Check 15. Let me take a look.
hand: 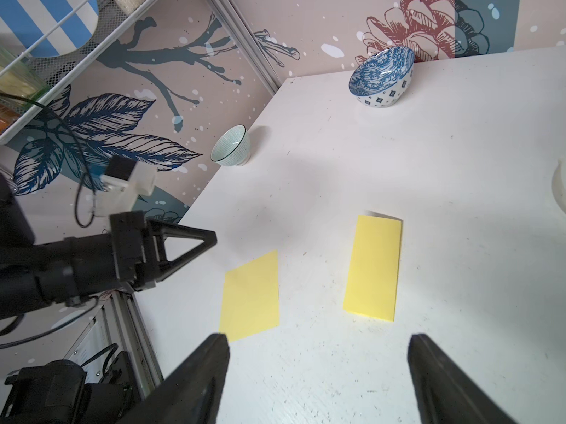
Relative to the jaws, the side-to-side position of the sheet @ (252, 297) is 10.8cm to the left.
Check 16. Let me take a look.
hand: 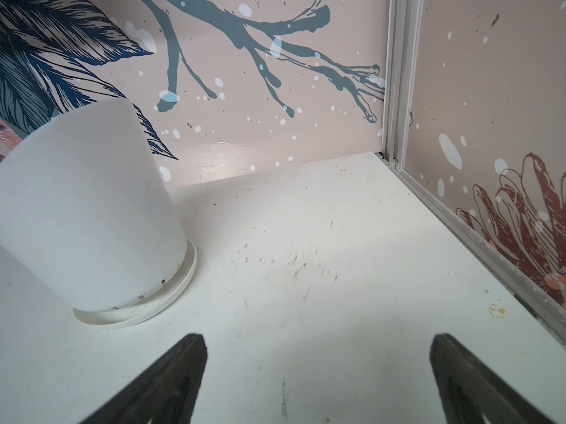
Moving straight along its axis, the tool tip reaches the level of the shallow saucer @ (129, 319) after 9.3cm.
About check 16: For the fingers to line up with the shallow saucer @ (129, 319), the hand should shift 17.8cm to the left.
